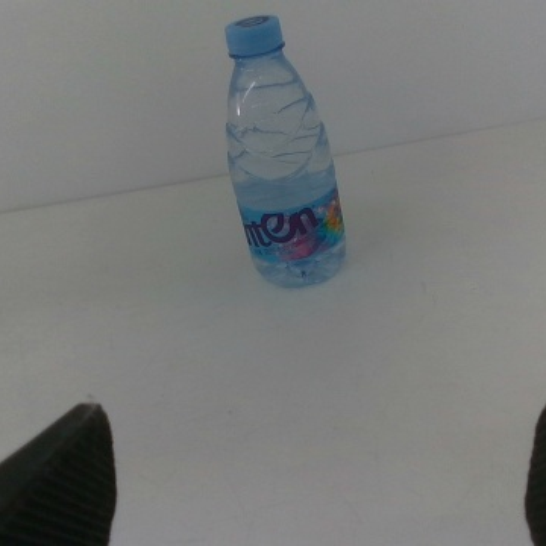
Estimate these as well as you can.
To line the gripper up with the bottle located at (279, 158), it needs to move eleven millimetres left.
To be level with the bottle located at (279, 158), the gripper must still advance three hundred seven millimetres.
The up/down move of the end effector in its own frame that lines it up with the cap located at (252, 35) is sixty-two millimetres up.
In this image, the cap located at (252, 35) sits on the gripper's left.
